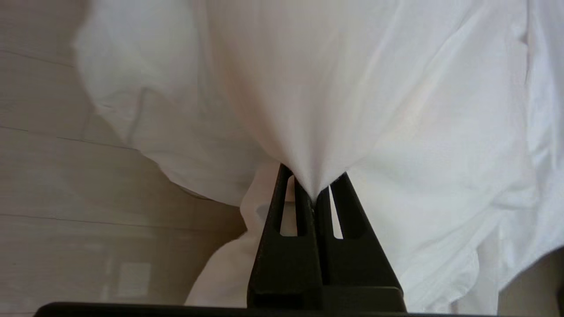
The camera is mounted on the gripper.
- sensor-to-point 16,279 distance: 64.2 centimetres
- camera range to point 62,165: 72.2 centimetres
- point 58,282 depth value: 66.6 centimetres
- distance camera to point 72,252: 68.8 centimetres
